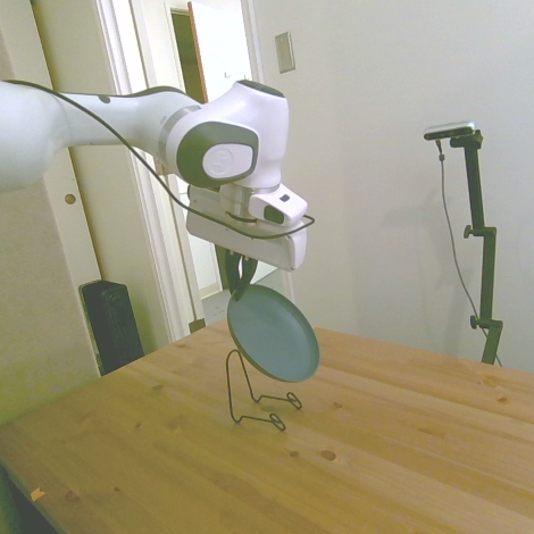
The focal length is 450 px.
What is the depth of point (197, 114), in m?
0.537
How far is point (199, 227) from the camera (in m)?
0.715
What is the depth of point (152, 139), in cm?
56.9
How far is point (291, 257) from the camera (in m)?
0.667
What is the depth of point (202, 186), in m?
0.565
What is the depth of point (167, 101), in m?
0.574
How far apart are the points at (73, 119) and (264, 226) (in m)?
0.273
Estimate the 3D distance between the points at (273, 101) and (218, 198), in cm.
18.2
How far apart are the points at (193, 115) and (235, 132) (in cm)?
5.3
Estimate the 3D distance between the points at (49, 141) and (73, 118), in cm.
9.7
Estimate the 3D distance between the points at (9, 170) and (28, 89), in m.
0.091
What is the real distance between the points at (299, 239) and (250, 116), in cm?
18.7
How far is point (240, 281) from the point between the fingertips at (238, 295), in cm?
4.2
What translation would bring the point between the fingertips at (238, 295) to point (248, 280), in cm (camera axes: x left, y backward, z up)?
-2.1, 2.9, 2.9
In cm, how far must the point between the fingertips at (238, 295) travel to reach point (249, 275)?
5.7
